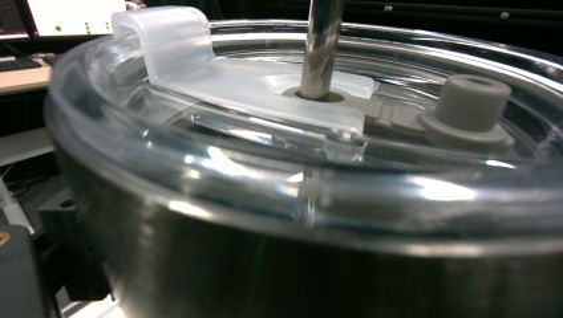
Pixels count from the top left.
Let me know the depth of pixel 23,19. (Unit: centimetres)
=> About 146.0 centimetres
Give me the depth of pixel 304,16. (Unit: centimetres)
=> About 114.6 centimetres
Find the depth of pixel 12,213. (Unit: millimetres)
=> About 1530 millimetres
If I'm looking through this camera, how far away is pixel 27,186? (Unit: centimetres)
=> About 182.3 centimetres
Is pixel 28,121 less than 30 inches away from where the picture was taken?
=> No
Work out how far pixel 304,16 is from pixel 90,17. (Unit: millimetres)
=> About 1377 millimetres
